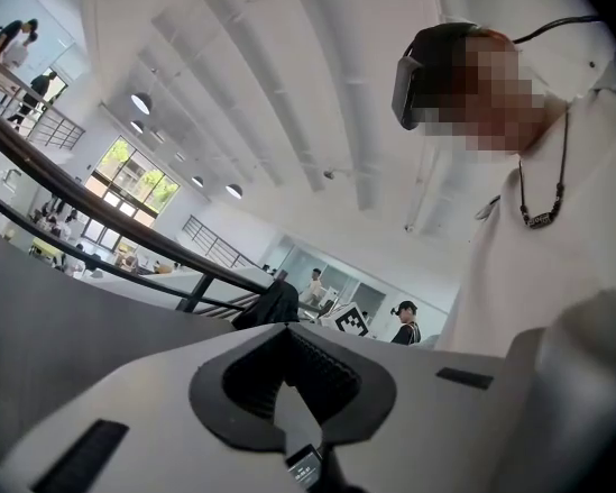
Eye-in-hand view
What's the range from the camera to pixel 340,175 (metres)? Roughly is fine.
3.1 m.
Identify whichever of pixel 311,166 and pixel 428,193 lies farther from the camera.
Pixel 311,166.
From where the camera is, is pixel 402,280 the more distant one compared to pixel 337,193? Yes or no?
No.
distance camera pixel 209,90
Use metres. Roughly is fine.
2.1 m.
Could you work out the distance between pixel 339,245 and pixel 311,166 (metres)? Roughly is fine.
1.7 m.
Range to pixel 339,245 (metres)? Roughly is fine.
3.6 m.
